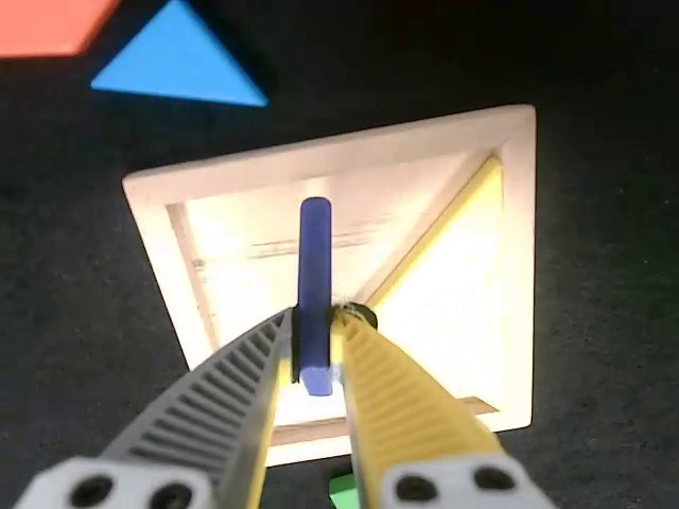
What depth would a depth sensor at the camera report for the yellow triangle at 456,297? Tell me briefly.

About 16.2 centimeters.

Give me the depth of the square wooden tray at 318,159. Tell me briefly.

It's 13.8 centimeters away.

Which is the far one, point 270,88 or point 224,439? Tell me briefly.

Point 270,88 is the more distant one.

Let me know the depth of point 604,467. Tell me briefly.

About 20.3 centimeters.

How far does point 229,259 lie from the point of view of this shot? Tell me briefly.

Around 15.4 centimeters.

